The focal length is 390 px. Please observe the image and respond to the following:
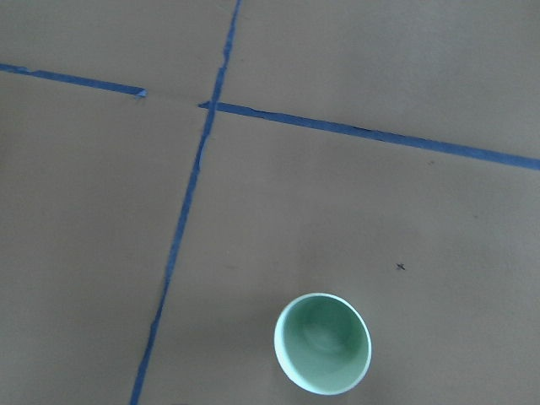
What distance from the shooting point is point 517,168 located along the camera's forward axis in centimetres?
36.7

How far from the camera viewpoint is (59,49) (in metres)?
0.50

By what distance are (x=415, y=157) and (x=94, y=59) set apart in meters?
0.40

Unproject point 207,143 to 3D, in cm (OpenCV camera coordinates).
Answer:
(-7.2, -6.5, 44.1)

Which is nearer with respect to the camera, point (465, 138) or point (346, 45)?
point (465, 138)

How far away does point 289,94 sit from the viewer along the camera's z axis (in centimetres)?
42.6

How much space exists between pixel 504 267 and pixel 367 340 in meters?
0.16

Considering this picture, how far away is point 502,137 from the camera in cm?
37.3

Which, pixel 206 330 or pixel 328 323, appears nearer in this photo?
pixel 328 323

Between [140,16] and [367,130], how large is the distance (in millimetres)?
313

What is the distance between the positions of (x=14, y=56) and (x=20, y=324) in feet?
1.14

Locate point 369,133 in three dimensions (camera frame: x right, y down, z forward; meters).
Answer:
(0.101, -0.069, 0.402)

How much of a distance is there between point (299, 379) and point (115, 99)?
1.236ft

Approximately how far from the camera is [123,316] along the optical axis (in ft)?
1.44

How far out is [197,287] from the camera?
424 millimetres

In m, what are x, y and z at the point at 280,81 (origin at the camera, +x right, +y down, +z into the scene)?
(0.010, -0.132, 0.430)

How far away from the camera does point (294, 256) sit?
404mm

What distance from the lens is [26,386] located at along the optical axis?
0.46 meters

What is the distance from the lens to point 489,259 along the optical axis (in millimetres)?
363

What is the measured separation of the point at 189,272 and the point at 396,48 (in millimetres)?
324

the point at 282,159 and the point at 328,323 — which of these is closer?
the point at 328,323
